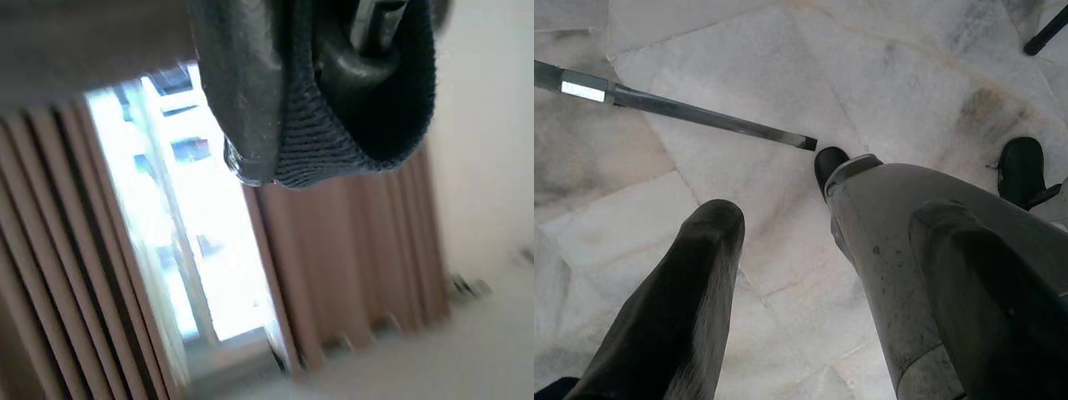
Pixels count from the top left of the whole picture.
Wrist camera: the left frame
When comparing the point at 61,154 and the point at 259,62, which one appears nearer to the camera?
the point at 259,62

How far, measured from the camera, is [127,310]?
1.101 metres

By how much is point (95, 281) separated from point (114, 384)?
1.221 feet

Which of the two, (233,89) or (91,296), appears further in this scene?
(91,296)

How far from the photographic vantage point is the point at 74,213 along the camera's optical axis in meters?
0.997

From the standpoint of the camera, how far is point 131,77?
89.4 cm

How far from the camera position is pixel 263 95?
0.071 metres

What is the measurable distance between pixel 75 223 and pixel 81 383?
538 mm

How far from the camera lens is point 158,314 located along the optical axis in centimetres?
119.8

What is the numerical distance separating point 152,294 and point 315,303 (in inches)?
24.83

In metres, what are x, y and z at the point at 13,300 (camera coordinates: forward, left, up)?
(0.988, 0.761, -0.289)

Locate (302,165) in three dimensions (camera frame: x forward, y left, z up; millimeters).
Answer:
(79, -8, 9)

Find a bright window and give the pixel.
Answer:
(183, 216)

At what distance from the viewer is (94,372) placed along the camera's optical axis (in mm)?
1083

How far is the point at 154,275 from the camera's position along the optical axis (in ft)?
4.058

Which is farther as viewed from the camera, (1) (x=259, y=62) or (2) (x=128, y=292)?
(2) (x=128, y=292)

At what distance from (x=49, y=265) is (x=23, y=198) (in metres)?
0.209

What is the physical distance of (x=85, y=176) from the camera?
996 millimetres
